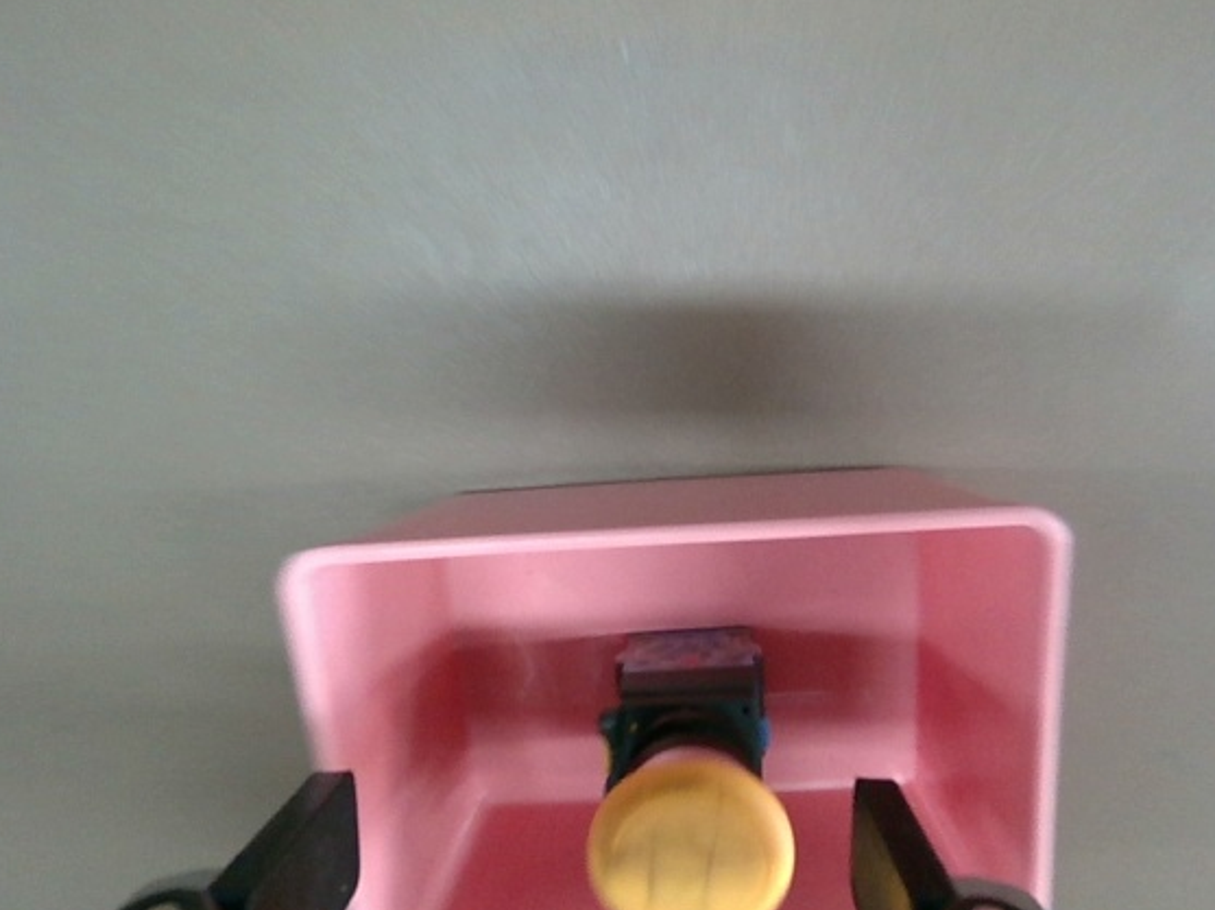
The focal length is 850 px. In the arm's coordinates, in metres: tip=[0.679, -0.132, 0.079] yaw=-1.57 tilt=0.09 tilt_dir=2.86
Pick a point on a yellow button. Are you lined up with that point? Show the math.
Yellow button: at (690, 847)
Going straight down, the gripper lands at: (613, 799)
Error right in the image ≈ 0.015 m
Error up in the image ≈ -0.005 m
Image right, in the arm's axes = (cos(yaw), sin(yaw)) = (cos(-1.57), sin(-1.57)) = (0.001, -1.000)
Image up, in the arm's axes = (-sin(yaw), cos(yaw)) = (1.000, 0.001)
Move = error right * image right + error up * image up = 0.015 * (0.001, -1.000) + (-0.005) * (1.000, 0.001) = (-0.005, -0.015) m
Goal = tip + move = (0.679, -0.132) + (-0.005, -0.015) = (0.674, -0.147) m
Length of the move = sqrt((-0.005)^2 + (-0.015)^2) = 0.016 m
Lined up (within 0.02 m)? 0.016 < 0.02, so yes
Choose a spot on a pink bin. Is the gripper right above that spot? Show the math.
Pink bin: at (456, 640)
Going straight down, the gripper lands at: (613, 799)
Error right in the image ≈ -0.051 m
Error up in the image ≈ 0.003 m
Image right, in the arm's axes = (cos(yaw), sin(yaw)) = (cos(-1.57), sin(-1.57)) = (0.001, -1.000)
Image up, in the arm's axes = (-sin(yaw), cos(yaw)) = (1.000, 0.001)
Move = error right * image right + error up * image up = -0.051 * (0.001, -1.000) + 0.003 * (1.000, 0.001) = (0.003, 0.051) m
Goal = tip + move = (0.679, -0.132) + (0.003, 0.051) = (0.682, -0.081) m
Length of the move = sqrt(0.003^2 + 0.051^2) = 0.051 m
Lined up (within 0.02 m)? 0.051 >= 0.02, so no
